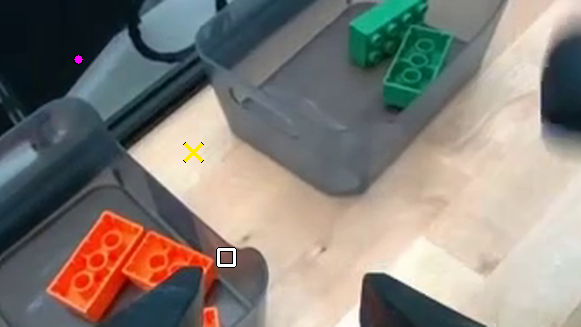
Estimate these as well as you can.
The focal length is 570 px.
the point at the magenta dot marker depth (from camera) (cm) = 156.2
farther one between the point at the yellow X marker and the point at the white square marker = point at the yellow X marker
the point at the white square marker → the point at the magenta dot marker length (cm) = 140.7
